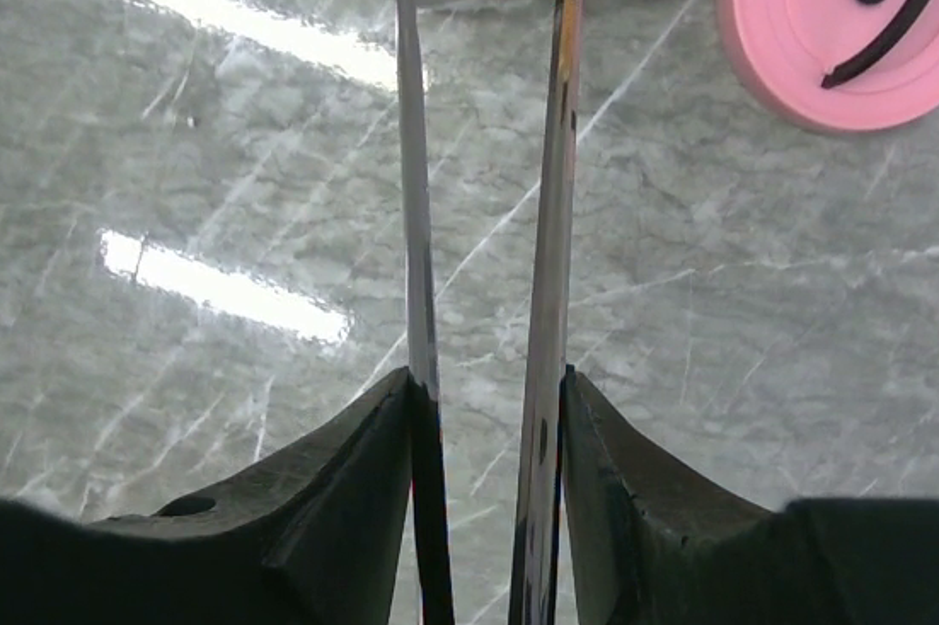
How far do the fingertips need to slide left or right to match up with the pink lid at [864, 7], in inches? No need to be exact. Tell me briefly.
Just about 6 in to the right.
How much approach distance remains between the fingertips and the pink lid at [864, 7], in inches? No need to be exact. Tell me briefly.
8 in ahead.
